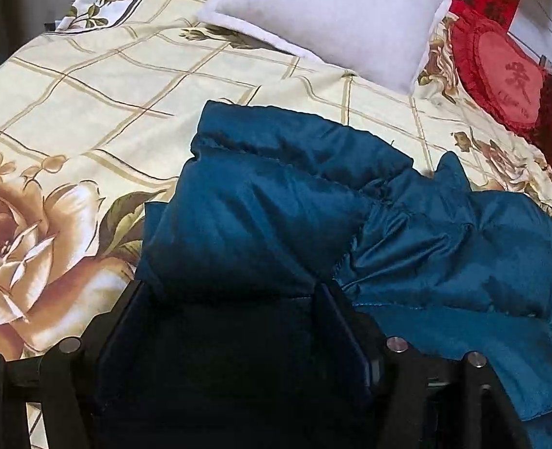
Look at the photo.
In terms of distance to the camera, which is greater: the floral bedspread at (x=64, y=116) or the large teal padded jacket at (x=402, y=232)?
The floral bedspread sits farther back.

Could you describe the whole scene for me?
A puffy dark blue padded garment is lying on a cream bedspread printed with flowers and crossing lines. A pale pillow and a red item with a ruffled edge are at the back. Black gripper parts reach in from the bottom of the view.

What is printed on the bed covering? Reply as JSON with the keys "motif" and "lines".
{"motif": "large flowers with leaves", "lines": "crossing grid"}

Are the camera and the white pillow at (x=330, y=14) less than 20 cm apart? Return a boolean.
False

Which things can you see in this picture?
A dark blue quilted garment, a patterned bedspread, a pale pillow, a red frilly-edged item and black gripper fingers are in view.

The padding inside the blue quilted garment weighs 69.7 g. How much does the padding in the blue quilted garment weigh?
69.7 g

